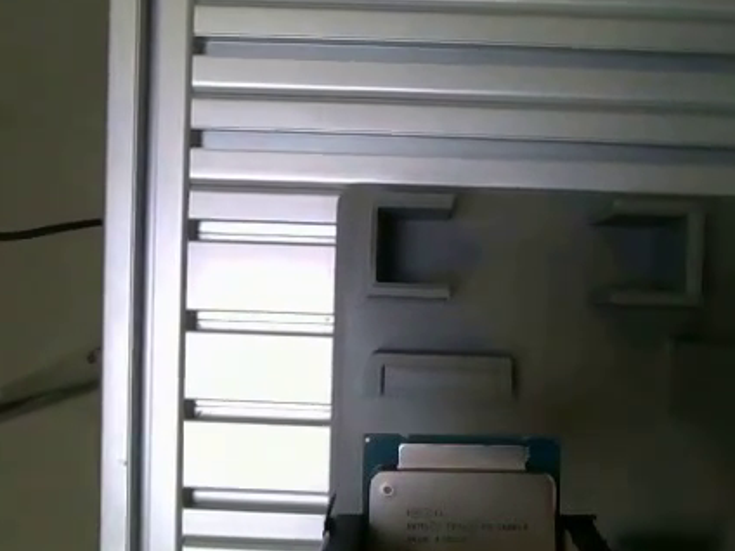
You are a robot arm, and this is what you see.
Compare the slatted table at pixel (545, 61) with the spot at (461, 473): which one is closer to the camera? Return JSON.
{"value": "spot at (461, 473)"}
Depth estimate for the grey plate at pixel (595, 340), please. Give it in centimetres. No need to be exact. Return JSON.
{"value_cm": 29}
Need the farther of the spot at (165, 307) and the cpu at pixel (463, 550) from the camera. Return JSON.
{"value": "spot at (165, 307)"}
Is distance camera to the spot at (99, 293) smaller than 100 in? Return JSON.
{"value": true}
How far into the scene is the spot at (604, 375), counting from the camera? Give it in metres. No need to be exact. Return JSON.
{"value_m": 0.28}
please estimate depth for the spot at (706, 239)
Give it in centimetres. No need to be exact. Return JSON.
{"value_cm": 29}
